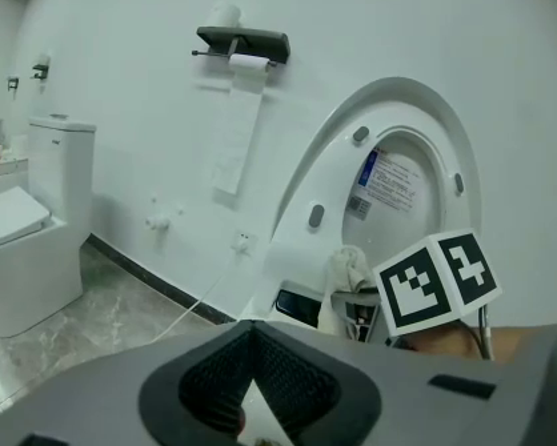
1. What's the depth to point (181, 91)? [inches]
23.4
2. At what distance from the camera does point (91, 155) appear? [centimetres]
47.1
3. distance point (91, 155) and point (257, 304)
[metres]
0.693
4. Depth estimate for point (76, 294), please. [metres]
0.563
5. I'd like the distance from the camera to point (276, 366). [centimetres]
8.3
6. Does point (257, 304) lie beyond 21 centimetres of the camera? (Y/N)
Y.
